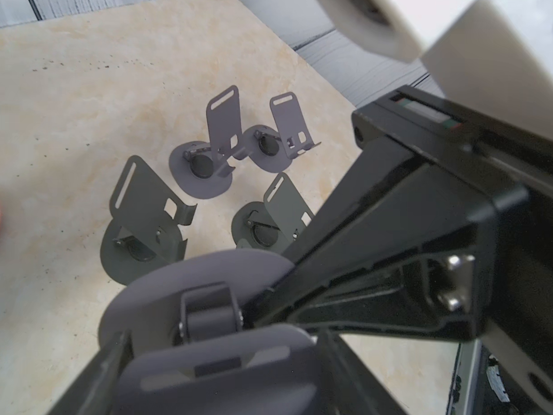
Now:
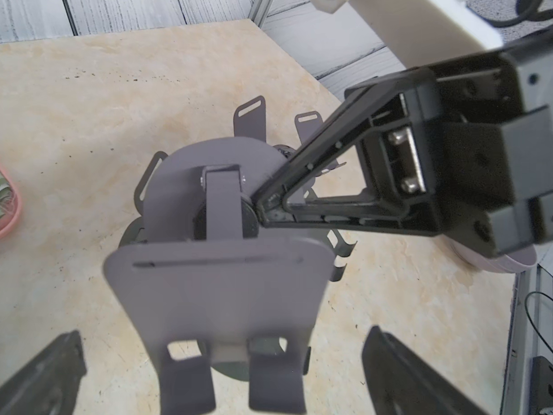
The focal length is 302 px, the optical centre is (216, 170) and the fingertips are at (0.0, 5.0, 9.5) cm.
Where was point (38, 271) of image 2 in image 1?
[24, 276]
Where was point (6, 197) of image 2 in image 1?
out of view
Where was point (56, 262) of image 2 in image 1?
[41, 265]
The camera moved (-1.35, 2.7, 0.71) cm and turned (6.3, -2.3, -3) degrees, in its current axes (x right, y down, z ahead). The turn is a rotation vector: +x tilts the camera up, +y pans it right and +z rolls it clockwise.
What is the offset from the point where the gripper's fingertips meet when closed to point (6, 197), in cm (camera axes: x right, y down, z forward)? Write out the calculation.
Same point in image 1: out of view, so can't triangulate
Depth ~ 27.2 cm
Right of the camera ~ -19.0 cm
Down from the camera ~ 2.2 cm
From the fingertips = (right, down, depth) - fingertips = (-19.0, 2.2, 27.2) - (0.0, 5.0, 9.5) = (-19.0, -2.8, 17.7) cm
If I closed now, would that point be between the fingertips? no
